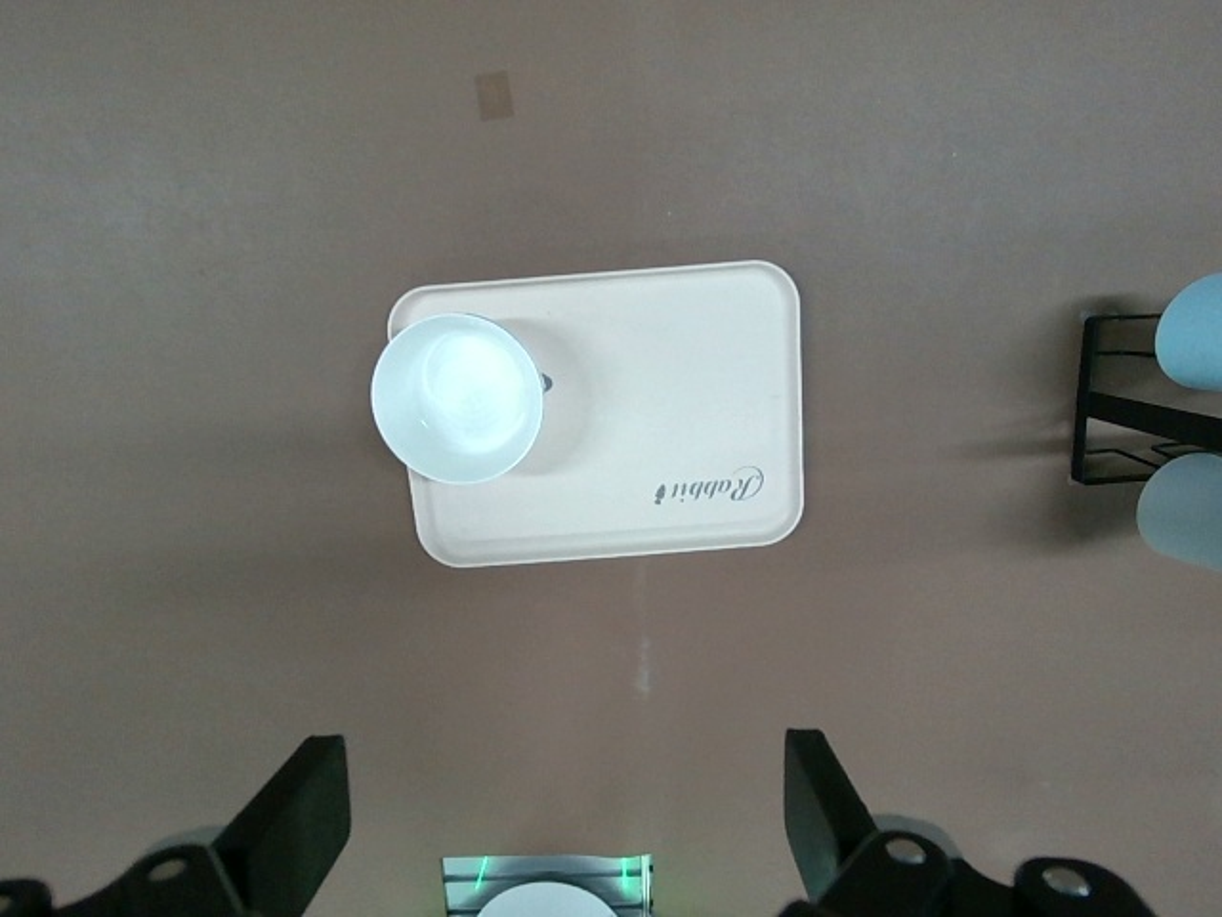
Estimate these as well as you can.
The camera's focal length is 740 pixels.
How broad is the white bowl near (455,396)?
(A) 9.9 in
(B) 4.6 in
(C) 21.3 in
(B)
